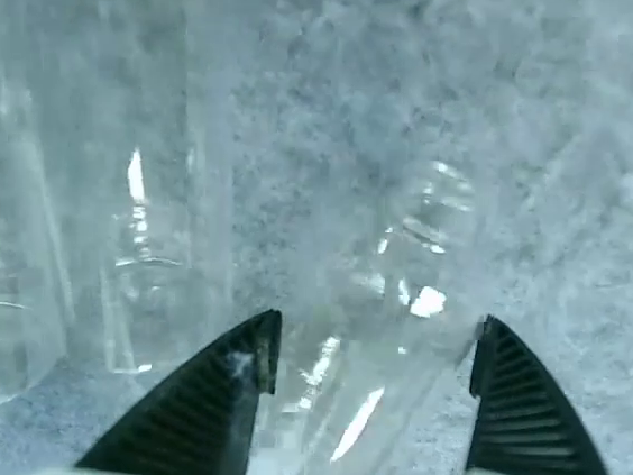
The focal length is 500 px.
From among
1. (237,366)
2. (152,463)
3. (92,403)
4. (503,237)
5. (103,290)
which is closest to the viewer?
(152,463)

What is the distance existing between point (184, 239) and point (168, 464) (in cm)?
7.2

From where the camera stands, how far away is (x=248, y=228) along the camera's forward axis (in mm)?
137

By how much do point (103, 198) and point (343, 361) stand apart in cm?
8.5

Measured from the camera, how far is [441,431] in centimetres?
17.0

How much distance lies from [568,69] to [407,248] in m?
0.055

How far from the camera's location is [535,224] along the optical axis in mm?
122

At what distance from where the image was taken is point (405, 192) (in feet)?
0.405

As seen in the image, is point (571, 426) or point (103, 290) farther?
point (103, 290)

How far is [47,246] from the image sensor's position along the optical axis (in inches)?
5.98

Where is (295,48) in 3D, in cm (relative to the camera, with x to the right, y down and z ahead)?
(-0.4, -4.1, 11.0)

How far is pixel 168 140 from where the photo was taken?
12.6cm

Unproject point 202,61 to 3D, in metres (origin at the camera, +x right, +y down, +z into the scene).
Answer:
(-0.026, -0.040, 0.114)

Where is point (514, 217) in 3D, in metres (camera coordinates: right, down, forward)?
(0.048, -0.005, 0.122)

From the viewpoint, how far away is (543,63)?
0.338ft

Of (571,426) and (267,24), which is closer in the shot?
(571,426)

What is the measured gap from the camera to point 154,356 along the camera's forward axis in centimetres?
17.2

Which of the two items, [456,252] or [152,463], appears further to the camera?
[456,252]

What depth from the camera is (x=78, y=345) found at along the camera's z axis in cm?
17.5

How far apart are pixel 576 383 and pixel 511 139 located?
0.081 meters

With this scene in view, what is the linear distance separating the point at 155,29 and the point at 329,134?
0.146 feet

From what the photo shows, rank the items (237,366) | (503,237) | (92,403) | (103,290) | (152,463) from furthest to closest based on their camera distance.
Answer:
(92,403) > (103,290) > (503,237) > (237,366) > (152,463)
